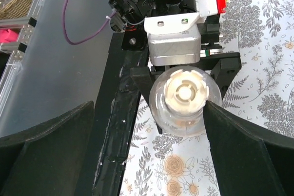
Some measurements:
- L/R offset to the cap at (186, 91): 2.7 centimeters right.
